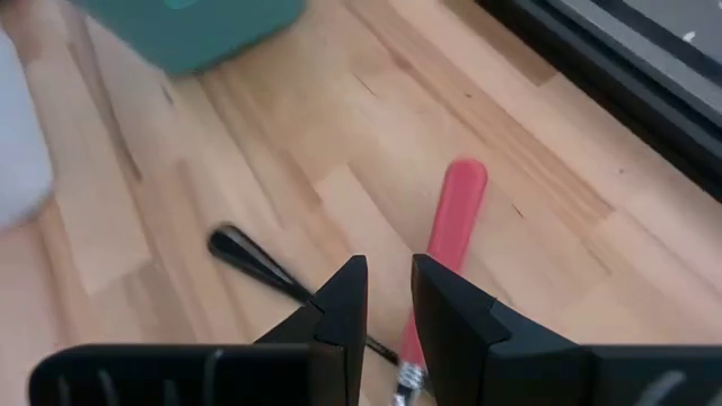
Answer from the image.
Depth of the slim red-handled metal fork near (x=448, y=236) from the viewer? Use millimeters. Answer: ~163 millimeters
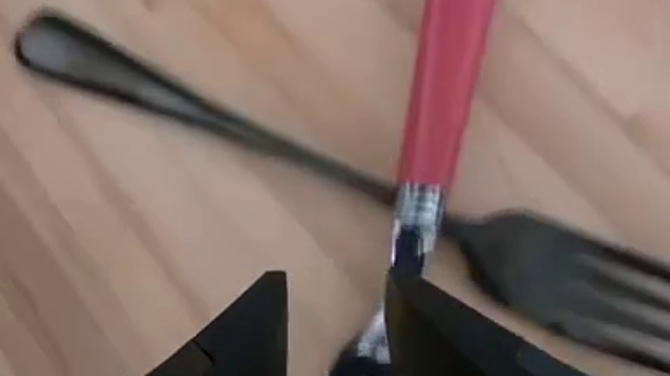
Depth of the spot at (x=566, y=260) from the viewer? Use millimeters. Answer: ~140 millimeters
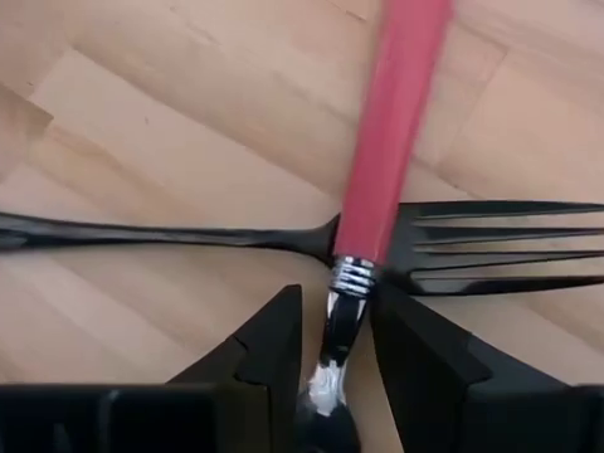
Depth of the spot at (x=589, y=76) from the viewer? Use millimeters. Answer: ~103 millimeters
